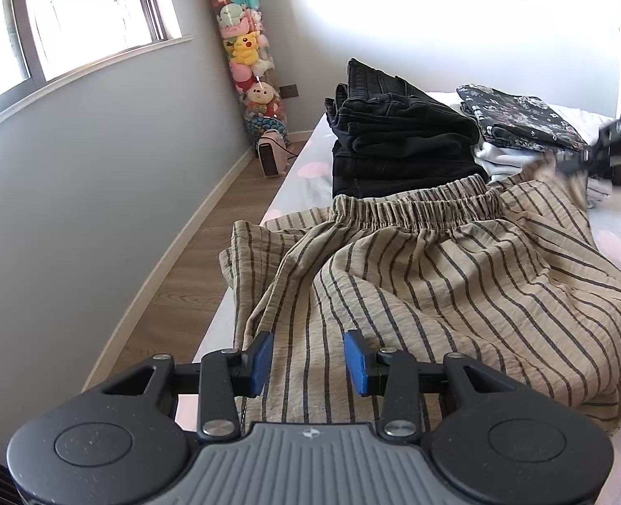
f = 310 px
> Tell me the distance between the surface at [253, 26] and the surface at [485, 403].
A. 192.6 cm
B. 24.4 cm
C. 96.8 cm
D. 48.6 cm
A.
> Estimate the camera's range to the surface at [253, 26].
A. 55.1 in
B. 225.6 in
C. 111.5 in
A.
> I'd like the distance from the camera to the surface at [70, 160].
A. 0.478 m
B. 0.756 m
B.
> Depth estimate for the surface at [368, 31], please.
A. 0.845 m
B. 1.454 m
B.
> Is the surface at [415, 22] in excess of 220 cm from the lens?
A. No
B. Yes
A.
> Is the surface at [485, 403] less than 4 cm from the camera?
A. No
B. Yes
A.
